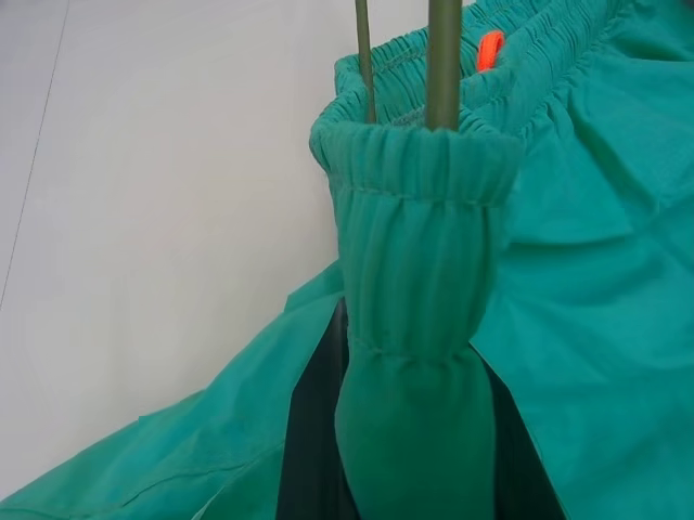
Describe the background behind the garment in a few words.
A plain, pale off-white surface
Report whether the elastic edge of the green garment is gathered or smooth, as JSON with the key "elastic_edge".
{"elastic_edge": "gathered"}
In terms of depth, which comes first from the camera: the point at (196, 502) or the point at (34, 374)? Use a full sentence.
In this photo, of the point at (196, 502) and the point at (34, 374), the one closer to the camera is the point at (196, 502).
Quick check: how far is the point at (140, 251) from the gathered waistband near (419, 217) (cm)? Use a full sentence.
The actual distance between the point at (140, 251) and the gathered waistband near (419, 217) is close to 22.1cm.
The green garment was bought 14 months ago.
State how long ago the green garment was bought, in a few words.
14 months ago
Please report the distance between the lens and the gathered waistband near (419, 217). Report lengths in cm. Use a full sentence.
The gathered waistband near (419, 217) has a depth from the camera of 5.6cm.
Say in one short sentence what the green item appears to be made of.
It appears to be made of thin woven fabric.
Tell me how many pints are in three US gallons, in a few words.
24 pints
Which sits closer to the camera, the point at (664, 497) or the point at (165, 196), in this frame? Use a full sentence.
Measured from the camera, the closer of the point at (664, 497) and the point at (165, 196) is the point at (664, 497).
